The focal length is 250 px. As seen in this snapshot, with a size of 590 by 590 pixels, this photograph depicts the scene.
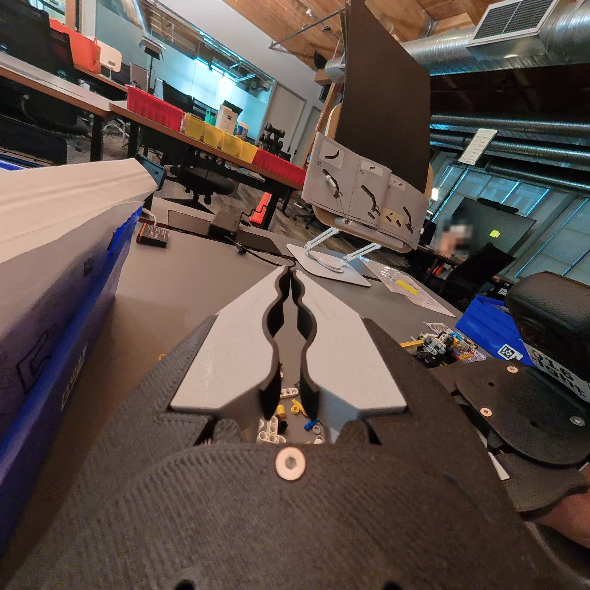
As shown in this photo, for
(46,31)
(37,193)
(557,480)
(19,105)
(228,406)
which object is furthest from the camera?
(46,31)

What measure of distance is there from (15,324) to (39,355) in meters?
0.04

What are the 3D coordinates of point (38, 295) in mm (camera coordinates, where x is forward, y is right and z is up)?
(92, -96, 0)

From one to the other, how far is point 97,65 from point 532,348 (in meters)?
4.31

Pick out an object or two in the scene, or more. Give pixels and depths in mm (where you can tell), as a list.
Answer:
- stand (375, 233): 550 mm
- plastic bag (408, 290)
- part-built model (442, 346): 433 mm

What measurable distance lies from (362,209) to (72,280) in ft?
1.61

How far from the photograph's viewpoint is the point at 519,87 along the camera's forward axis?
148.01 inches

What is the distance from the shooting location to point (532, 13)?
214.9 cm

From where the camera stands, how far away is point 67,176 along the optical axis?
5.11 inches

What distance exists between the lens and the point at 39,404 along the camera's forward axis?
0.08m

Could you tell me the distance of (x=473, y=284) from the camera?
8.306 feet

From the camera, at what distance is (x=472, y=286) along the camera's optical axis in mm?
2561

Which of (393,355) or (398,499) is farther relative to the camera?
(393,355)

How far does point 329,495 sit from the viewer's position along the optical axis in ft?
0.15

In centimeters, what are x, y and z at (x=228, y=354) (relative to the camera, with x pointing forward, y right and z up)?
(8.0, -2.1, -1.9)

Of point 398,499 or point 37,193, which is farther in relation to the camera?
point 37,193

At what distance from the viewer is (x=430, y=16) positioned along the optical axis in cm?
365.6

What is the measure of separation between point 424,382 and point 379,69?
693 mm
